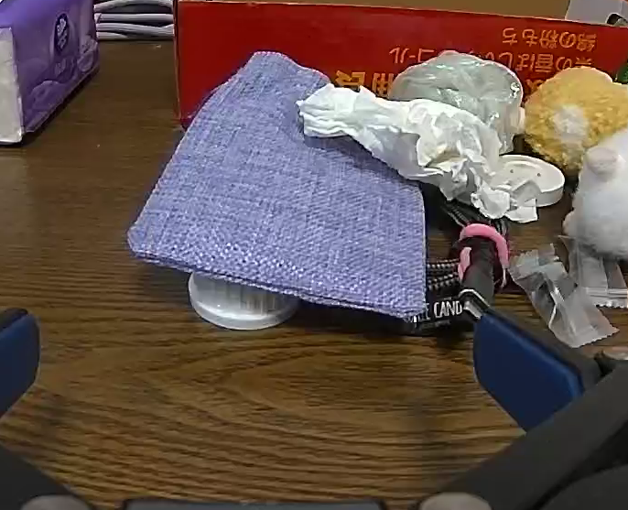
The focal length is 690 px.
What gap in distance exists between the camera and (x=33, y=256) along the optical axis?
0.263m

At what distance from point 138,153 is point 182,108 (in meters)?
0.046

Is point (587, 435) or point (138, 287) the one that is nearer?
point (587, 435)

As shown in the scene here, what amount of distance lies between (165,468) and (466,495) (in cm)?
13.3

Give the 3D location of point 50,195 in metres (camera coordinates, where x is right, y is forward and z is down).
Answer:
(-0.124, 0.307, -0.026)

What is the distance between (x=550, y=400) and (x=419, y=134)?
0.167m

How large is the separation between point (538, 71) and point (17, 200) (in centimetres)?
28.8

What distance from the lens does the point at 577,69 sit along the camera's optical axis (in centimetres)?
33.6

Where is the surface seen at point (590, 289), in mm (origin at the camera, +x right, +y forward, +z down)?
(109, 255, 16)

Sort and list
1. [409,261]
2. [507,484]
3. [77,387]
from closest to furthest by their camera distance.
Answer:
1. [507,484]
2. [77,387]
3. [409,261]

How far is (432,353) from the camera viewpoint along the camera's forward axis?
23.1 cm

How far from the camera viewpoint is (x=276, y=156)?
0.257 metres

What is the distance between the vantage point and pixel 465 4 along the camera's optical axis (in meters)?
0.562

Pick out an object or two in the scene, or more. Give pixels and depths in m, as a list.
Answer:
- crumpled tissue (417,137): 0.264 m
- red cardboard box (353,46): 0.357 m
- purple cloth pouch (289,192): 0.242 m

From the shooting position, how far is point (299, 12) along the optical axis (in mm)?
344

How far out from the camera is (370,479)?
0.185 metres

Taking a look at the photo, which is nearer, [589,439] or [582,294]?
[589,439]

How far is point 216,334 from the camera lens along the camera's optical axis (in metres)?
0.234
